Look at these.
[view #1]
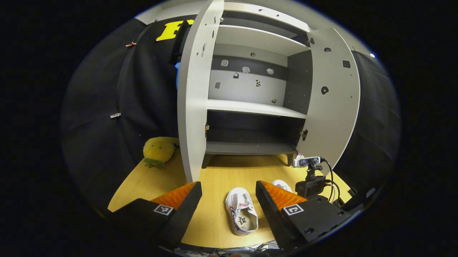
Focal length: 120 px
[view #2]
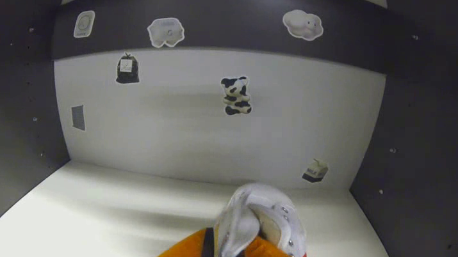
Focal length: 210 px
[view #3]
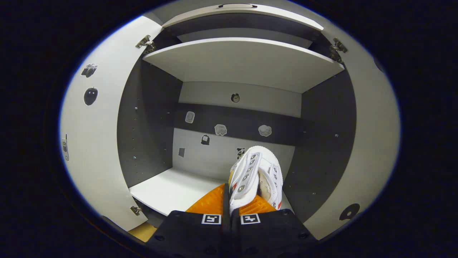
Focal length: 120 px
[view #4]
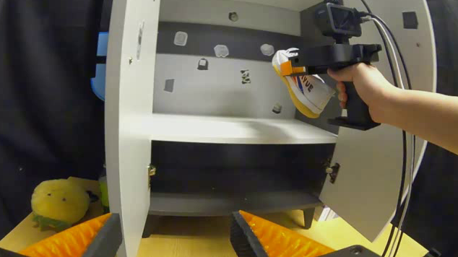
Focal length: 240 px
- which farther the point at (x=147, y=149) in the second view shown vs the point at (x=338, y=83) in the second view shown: The point at (x=147, y=149) in the second view shown.
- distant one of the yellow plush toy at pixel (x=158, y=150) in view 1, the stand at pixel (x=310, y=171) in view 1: The yellow plush toy.
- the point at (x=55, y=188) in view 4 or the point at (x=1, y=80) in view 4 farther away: The point at (x=1, y=80) in view 4.
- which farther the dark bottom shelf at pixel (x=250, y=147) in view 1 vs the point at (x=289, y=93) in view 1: The point at (x=289, y=93) in view 1.
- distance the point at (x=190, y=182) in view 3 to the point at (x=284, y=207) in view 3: 344 millimeters.
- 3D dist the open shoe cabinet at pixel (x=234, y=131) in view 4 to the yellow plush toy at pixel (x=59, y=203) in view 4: 480 millimeters.
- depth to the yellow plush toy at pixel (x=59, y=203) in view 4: 429 millimeters.
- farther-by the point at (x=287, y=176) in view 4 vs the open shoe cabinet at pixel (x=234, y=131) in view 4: 167 millimeters.
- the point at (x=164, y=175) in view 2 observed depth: 283 millimeters.
